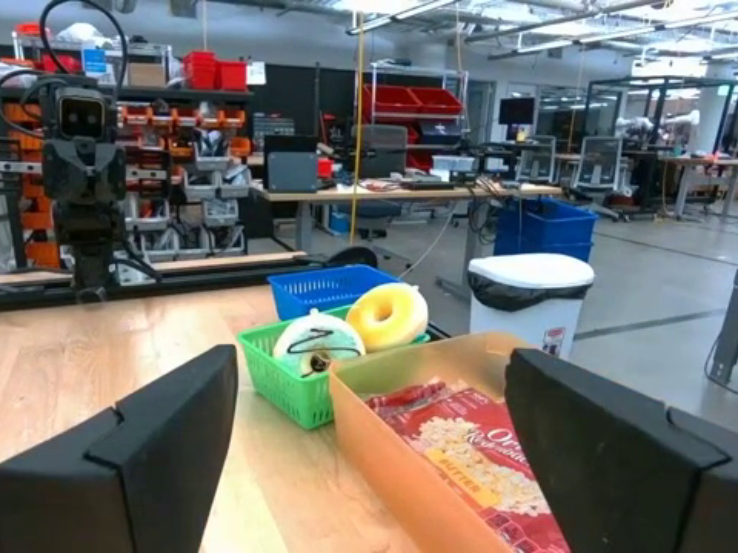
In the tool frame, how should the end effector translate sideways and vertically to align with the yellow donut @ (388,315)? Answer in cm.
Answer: In gripper coordinates, pointing the fingers straight at the yellow donut @ (388,315) calls for a shift of 5.4 centimeters to the right and 14.7 centimeters down.
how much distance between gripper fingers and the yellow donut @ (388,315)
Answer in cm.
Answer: The Euclidean distance from the gripper fingertips to the yellow donut @ (388,315) is 37.9 centimeters.
